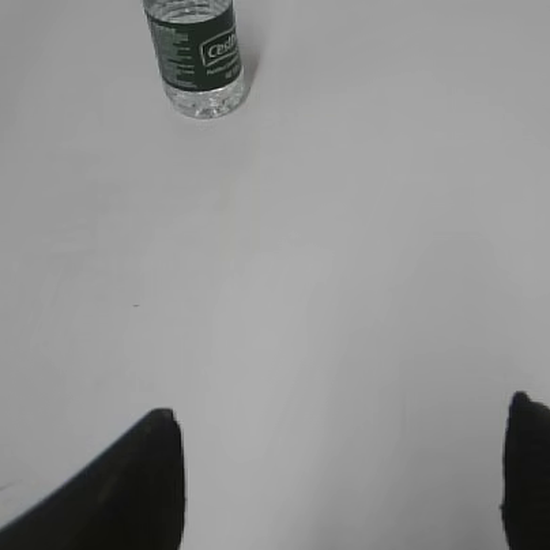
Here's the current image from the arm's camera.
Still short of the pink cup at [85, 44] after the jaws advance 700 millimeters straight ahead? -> not in this picture
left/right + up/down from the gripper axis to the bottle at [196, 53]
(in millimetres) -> left: 94; up: 38
